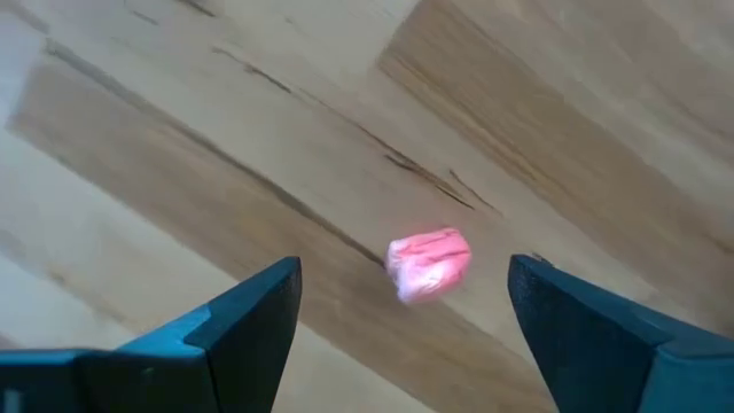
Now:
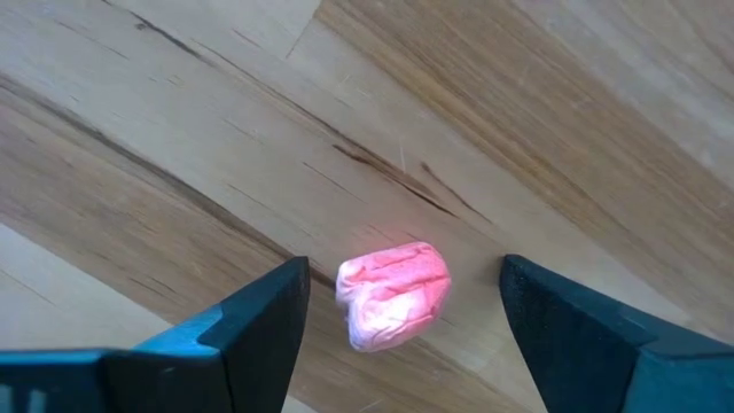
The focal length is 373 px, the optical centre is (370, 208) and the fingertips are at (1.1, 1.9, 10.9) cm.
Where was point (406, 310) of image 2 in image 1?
[441, 273]
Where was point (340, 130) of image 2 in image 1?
[389, 144]
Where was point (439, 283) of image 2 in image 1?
[464, 256]
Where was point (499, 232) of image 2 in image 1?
[508, 221]
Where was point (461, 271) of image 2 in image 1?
[479, 251]
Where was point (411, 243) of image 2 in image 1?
[442, 229]
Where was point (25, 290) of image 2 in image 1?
[141, 259]
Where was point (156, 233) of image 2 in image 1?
[246, 219]
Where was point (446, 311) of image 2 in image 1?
[468, 276]
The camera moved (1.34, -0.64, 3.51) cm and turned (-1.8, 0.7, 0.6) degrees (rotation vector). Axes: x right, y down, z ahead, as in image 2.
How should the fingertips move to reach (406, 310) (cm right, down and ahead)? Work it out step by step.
Match in image 1: (441, 273)
Lens distortion: small
Without the rotation = (441, 273) rotated by (1.8, -0.7, -0.6) degrees = (437, 260)
Shift in y = 260 − 310 = -50 px
Pixels from centre = 260 − 208 = 52 px
Depth = (focal length × move down − pixels from centre × move ahead) / shift = (373 × (-0.64) − 52 × 3.51) / (-50) = (-238.72 − 182.52) / (-50) = -421.24 / (-50) = 8.4 cm
Right of the camera = (x − centre x) × depth / focal length = (406 − 370) × 8.4 / 373 = 0.8 cm
Down from the camera = (y − centre y) × depth / focal length = (310 − 208) × 8.4 / 373 = 2.3 cm
From the fingertips = (right, down, depth) − fingertips = (0.8, 2.3, 8.4) − (1.1, 1.9, 10.9) = (-0.3, 0.4, -2.5) cm
Would the fingertips close on that exact spot? yes
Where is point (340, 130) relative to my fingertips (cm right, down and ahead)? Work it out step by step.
Match in image 1: (389, 144)
Lens distortion: small
Without the rotation = (389, 144) rotated by (1.8, -0.7, -0.6) degrees = (384, 132)
Shift in x = 384 − 340 = 44 px
Pixels from centre = 384 − 370 = 14 px
Depth = (focal length × move right − pixels from centre × move ahead) / shift = (373 × 1.34 − 14 × 3.51) / 44 = (499.82 − 49.14) / 44 = 450.68 / 44 = 10.2 cm
Right of the camera = (x − centre x) × depth / focal length = (340 − 370) × 10.2 / 373 = -0.8 cm
Down from the camera = (y − centre y) × depth / focal length = (130 − 208) × 10.2 / 373 = -2.1 cm
From the fingertips = (right, down, depth) − fingertips = (-0.8, -2.1, 10.2) − (1.1, 1.9, 10.9) = (-1.9, -4.0, -0.7) cm
Would the fingertips close on that exact spot? no
